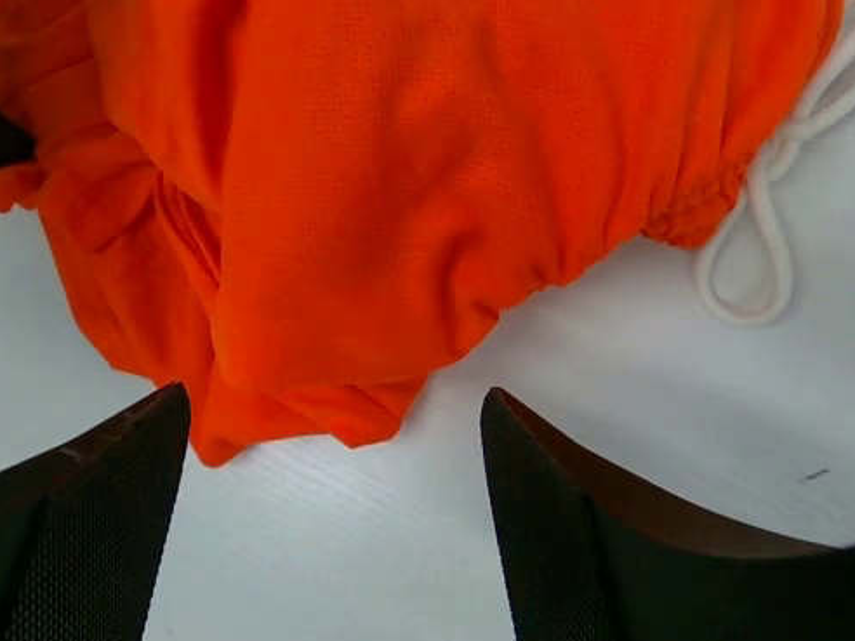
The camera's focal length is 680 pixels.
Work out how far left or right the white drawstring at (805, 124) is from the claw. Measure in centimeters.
Best guess: 16.2 cm right.
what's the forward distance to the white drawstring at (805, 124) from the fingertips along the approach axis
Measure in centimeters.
It's 12.4 cm.
